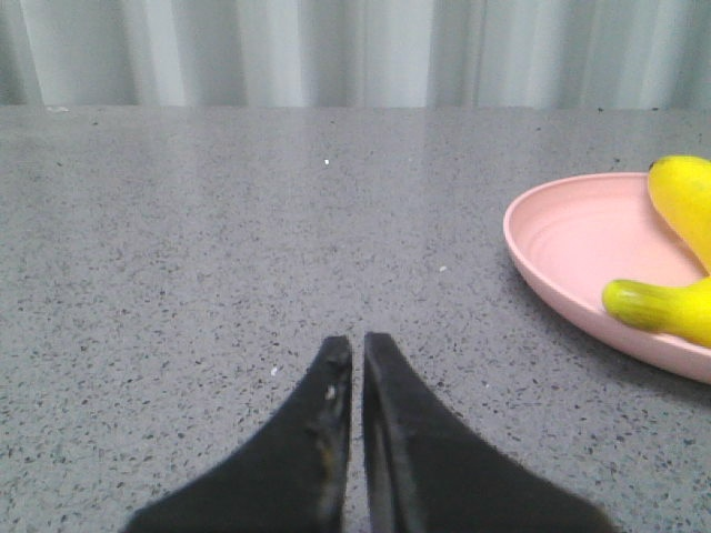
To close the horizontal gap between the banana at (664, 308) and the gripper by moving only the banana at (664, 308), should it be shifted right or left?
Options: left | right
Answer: left
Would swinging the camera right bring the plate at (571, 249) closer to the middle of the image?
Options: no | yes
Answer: yes
